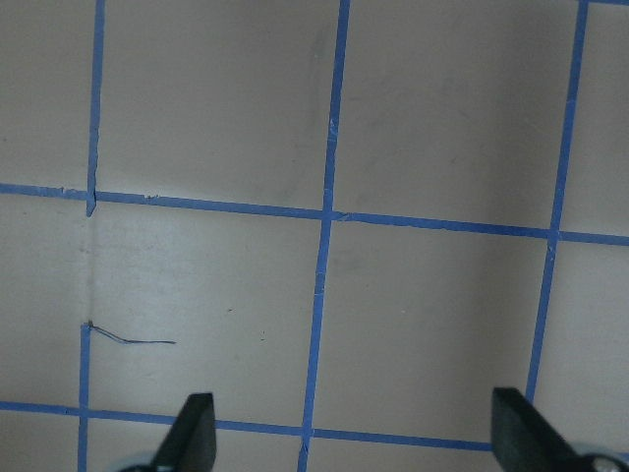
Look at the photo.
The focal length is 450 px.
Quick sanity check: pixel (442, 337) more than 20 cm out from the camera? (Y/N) Y
